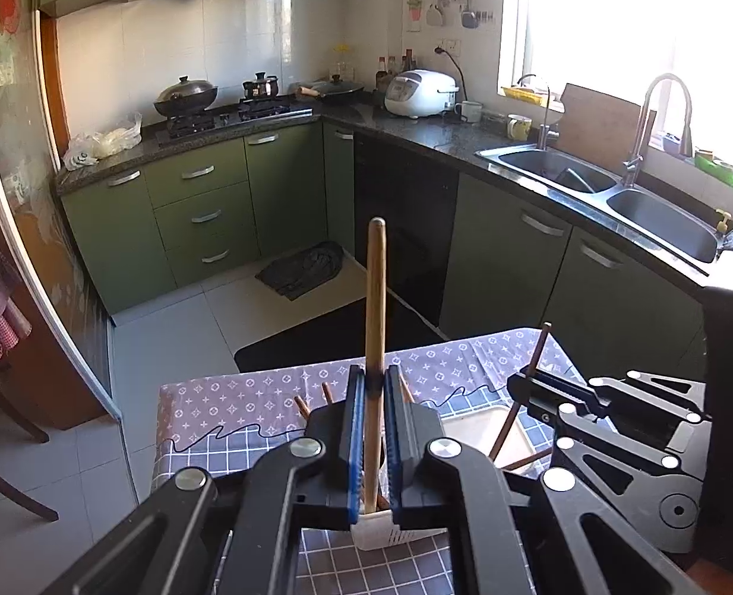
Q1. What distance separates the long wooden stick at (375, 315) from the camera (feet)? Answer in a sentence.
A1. The depth of the long wooden stick at (375, 315) is 0.4 ft.

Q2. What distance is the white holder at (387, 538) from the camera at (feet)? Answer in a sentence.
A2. The white holder at (387, 538) is at a depth of 0.9 ft.

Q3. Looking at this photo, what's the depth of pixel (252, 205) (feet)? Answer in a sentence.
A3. In this image, the depth of pixel (252, 205) is roughly 5.5 ft.

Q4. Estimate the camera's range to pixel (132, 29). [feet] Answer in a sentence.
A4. Looking through the camera, pixel (132, 29) is about 3.9 ft away.

